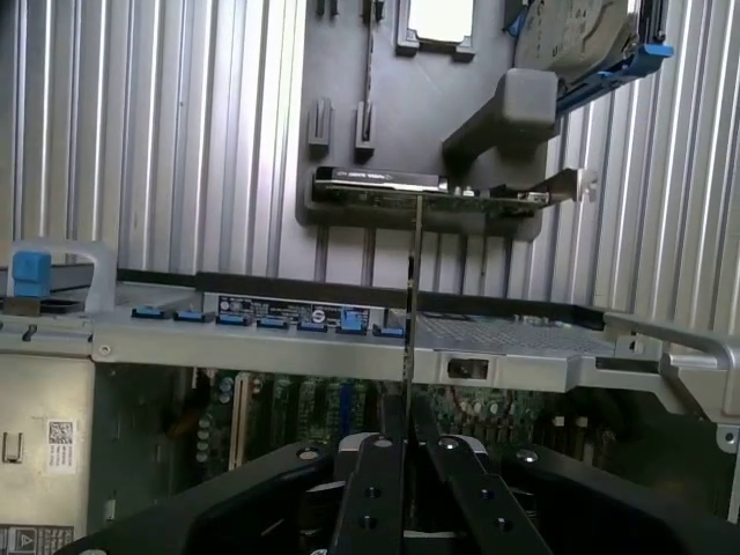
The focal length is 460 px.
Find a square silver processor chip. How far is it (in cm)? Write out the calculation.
Location: (437, 20)
Edge pixels: (408, 21), (472, 21)
Apparent span = 472 − 408 = 64 px
Physical span ≈ 5.1 cm
Distance = focal length × physical span / apparent span = 460 × 5.1 / 64 = 36.7 cm
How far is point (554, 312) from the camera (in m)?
0.38
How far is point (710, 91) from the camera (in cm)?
40.5
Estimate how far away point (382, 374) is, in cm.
21.7
